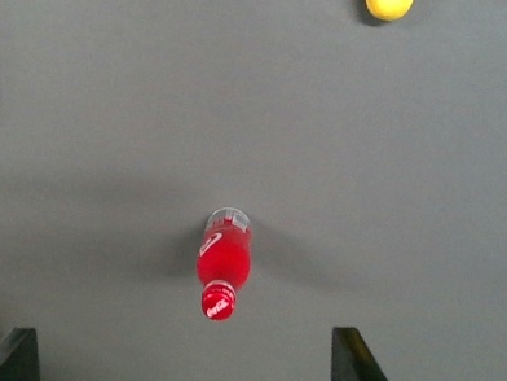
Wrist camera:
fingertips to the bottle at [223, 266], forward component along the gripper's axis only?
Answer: About 27.3 cm
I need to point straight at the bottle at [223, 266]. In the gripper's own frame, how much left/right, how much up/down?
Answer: Right by 1.9 cm; down by 6.9 cm
